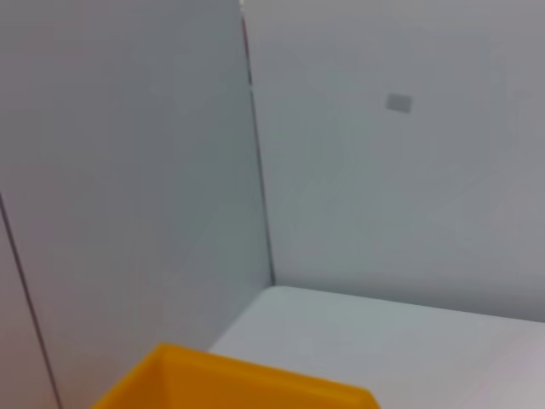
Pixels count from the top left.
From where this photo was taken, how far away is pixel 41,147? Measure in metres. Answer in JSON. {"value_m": 0.414}
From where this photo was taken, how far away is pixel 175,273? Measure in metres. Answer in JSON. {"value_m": 0.582}
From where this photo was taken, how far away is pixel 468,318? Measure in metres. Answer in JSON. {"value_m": 0.656}
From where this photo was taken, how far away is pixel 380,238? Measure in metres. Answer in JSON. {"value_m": 0.722}
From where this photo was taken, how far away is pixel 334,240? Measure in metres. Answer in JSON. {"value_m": 0.751}
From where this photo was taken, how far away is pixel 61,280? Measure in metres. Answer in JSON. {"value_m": 0.436}
